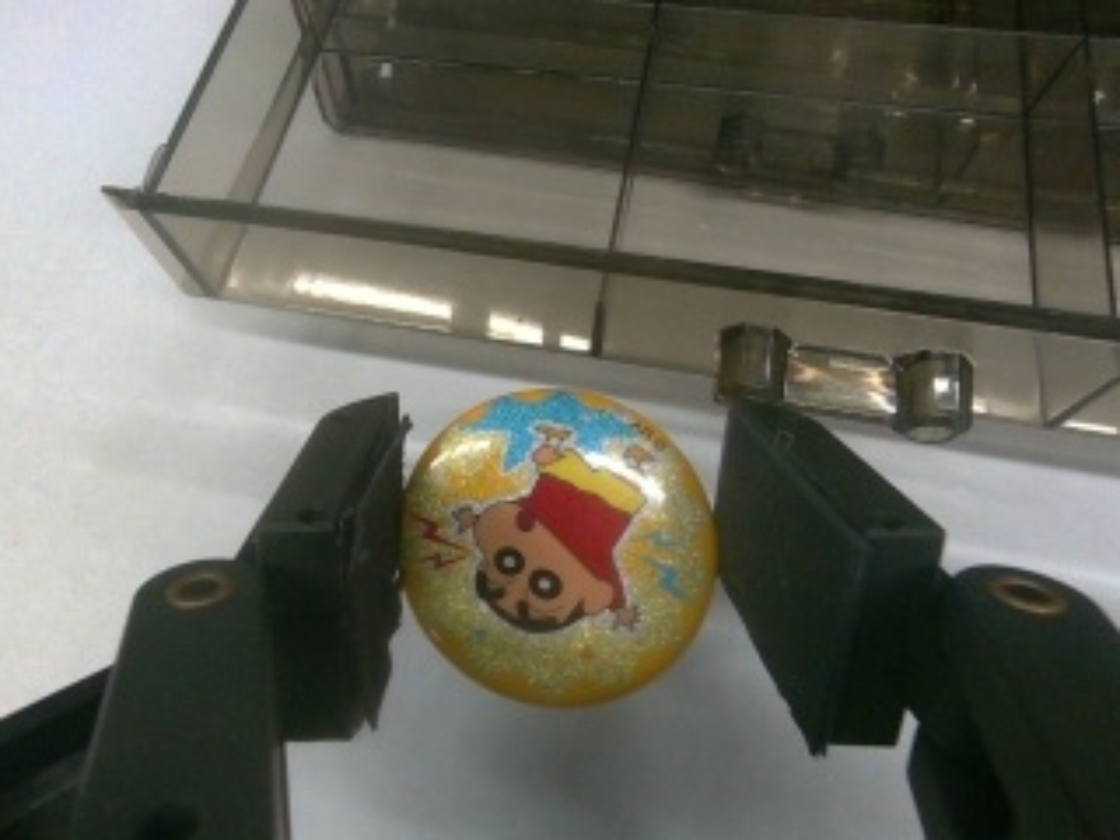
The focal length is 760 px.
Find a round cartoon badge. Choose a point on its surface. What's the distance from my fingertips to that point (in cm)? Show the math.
Where the fingertips would meet: pixel (545, 463), depth ≈ 11.2 cm
Round cartoon badge: pixel (561, 554), depth ≈ 8.5 cm
Forward = object depth - fingertip depth = 8.5 - 11.2 = -2.7 cm
Right of the fingertips ≈ 0.0 cm
Down from the fingertips ≈ 0.9 cm
Total distance = √(forward² + right² + down²) = √((-2.7)² + 0.0² + 0.9²) = 2.8 cm
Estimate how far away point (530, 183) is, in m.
0.192
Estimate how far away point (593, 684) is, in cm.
8.3
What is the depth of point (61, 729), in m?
0.064
